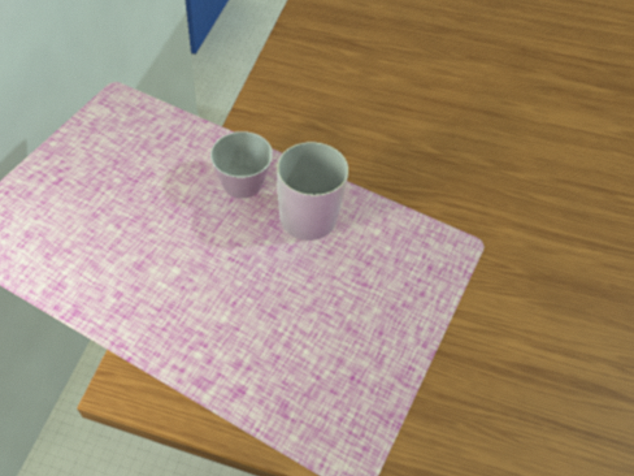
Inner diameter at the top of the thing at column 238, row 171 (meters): 0.07
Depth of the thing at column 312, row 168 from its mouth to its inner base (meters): 0.09
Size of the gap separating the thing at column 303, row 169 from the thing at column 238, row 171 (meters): 0.02
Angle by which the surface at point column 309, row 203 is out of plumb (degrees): 1
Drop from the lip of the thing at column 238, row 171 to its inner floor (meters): 0.05
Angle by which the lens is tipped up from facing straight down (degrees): 36
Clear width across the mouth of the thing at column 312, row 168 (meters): 0.08
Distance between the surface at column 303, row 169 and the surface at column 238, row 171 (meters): 0.10
